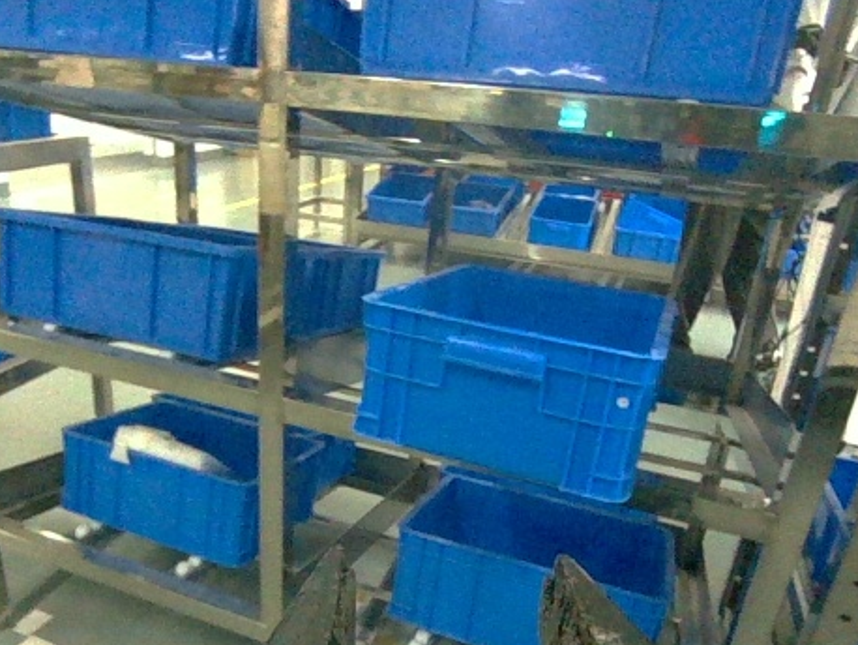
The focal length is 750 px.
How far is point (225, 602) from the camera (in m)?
1.244
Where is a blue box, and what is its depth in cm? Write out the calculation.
Location: (527, 12)
Edge pixels: (366, 21), (795, 21)
Size in pixels = 795 - 366 = 429 px
Physical size ≈ 44.0 cm
Distance from the camera = focal length * physical size / size in pixels = 750 * 44.0 / 429 = 76.9 cm
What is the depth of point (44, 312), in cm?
120.8
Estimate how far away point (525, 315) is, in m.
1.148
